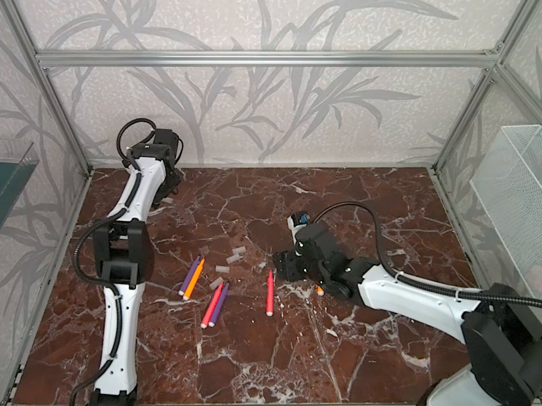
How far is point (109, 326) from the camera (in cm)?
66.9
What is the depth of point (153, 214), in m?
1.113
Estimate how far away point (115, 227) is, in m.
0.679
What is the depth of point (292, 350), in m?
0.862
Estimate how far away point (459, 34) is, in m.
0.942
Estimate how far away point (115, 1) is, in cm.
87.7
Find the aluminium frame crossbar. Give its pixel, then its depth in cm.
(476, 60), 96.9 cm
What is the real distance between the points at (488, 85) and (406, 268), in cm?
54.5
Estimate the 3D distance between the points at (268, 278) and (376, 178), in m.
0.514
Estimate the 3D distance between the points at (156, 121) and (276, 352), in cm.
74.7
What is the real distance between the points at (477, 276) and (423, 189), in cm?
30.2
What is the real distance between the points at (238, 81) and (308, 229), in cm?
52.6
